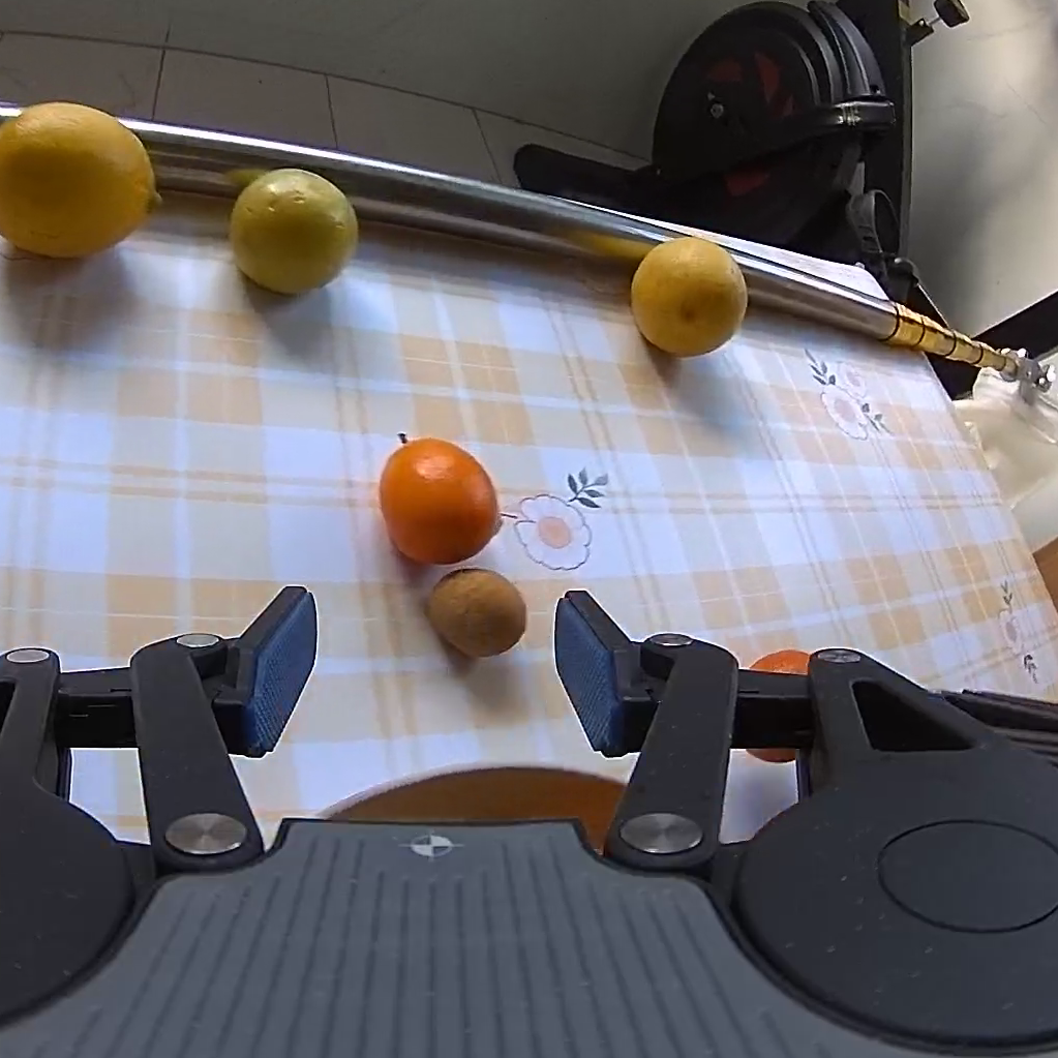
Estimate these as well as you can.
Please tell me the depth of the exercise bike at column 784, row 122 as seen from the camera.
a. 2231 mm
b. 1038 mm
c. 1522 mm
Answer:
b. 1038 mm
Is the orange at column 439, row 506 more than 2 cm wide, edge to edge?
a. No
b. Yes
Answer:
b. Yes
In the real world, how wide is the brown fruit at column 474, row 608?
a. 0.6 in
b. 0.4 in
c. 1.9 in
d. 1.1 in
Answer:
d. 1.1 in
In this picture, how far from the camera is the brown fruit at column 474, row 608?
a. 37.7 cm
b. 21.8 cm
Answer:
b. 21.8 cm
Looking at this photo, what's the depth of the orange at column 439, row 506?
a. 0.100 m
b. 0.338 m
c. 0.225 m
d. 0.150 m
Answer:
c. 0.225 m
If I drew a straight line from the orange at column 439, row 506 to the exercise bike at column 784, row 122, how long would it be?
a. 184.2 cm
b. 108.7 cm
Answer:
b. 108.7 cm
